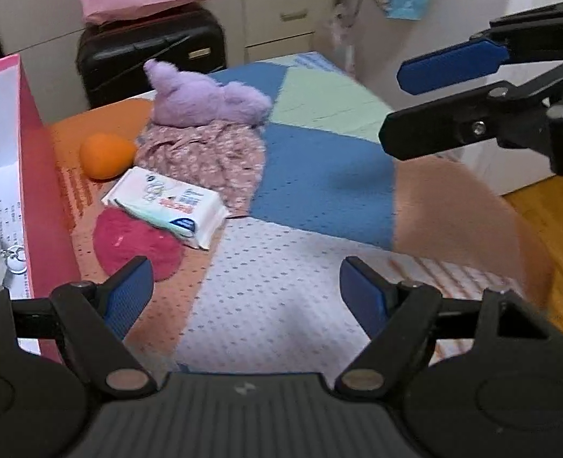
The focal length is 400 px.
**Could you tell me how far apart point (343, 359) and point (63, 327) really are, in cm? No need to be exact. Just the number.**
19

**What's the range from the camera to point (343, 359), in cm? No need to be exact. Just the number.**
24

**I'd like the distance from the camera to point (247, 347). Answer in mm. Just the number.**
239

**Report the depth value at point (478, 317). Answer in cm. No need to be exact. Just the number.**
9

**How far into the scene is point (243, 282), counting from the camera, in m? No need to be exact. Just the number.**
0.27

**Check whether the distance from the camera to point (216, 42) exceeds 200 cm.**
no

